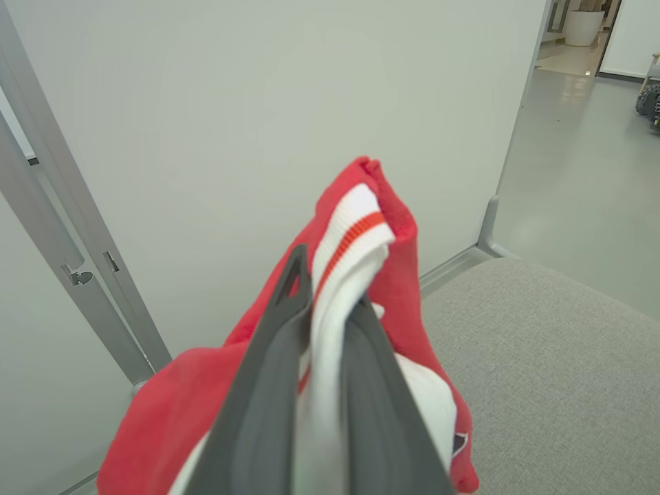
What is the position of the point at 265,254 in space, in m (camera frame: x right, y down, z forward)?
(-0.114, 0.011, 0.590)

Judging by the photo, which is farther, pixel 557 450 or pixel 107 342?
pixel 107 342

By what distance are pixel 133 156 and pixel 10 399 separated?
398mm

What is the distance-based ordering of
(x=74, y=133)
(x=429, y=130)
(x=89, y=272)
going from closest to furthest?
(x=74, y=133) < (x=89, y=272) < (x=429, y=130)

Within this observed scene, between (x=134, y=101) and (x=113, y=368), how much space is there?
1.366 feet

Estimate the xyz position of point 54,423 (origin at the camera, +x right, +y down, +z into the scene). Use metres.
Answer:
(-0.438, 0.282, 0.498)

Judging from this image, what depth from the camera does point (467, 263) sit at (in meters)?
1.065

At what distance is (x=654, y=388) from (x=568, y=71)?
4114 mm

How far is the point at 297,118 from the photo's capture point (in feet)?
1.624

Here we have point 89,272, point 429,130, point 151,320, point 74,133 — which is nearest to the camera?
point 74,133

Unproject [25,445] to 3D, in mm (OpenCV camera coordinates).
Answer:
(-481, 316, 484)

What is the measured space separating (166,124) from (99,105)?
7.3 cm

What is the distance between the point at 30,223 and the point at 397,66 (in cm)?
57.8

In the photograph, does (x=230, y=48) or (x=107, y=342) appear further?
(x=107, y=342)

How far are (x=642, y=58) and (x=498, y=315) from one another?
3883 mm

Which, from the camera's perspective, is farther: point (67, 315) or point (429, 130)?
point (429, 130)

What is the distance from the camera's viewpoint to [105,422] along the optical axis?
56.2 cm

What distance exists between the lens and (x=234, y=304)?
60.7cm

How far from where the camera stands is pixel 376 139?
619 mm

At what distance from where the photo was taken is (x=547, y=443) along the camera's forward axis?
1.161ft

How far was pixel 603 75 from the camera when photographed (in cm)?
331.5

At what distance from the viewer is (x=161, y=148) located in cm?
39.9

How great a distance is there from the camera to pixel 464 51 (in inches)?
25.53
